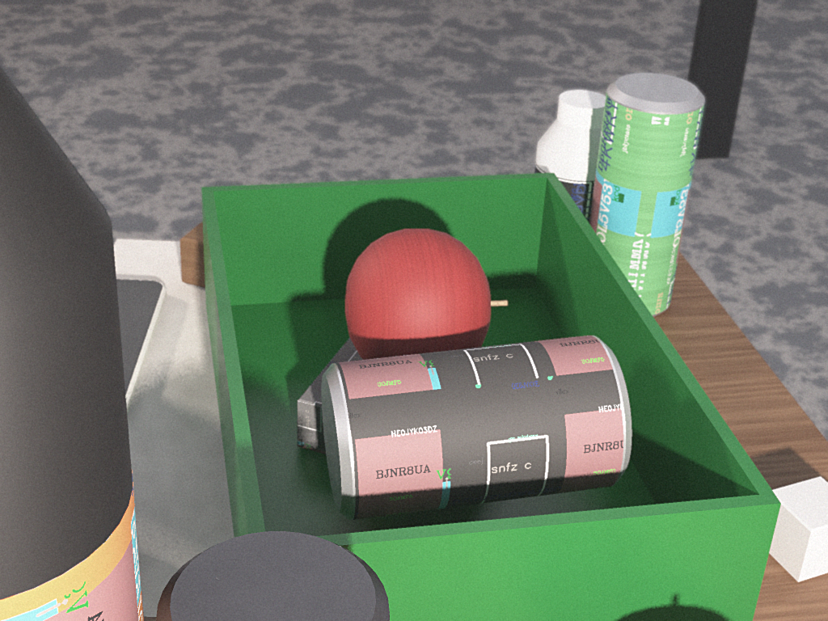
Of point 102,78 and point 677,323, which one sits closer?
point 677,323

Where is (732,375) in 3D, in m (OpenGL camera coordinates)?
(0.174, -0.035, -0.705)

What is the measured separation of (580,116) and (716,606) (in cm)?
33.7

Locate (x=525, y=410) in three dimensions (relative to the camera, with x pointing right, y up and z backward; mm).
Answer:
(45, -40, -525)

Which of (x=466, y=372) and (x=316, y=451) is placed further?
(x=316, y=451)

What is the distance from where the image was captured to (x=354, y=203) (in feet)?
2.363

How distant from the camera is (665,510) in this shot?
0.483 m

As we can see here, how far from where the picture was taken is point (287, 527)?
574 mm

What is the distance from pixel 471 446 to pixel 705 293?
311 mm

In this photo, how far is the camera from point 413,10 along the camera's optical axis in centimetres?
380.6

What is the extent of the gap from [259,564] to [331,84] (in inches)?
116.16

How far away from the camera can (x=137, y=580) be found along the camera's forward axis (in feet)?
1.197

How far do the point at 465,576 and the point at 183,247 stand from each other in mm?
339

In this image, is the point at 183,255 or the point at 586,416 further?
the point at 183,255

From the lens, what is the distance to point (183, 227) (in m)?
2.546

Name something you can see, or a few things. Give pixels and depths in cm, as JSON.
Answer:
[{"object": "can", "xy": [474, 426], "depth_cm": 52.0}]

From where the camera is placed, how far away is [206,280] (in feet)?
2.330

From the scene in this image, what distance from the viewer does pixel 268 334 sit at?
0.713 metres
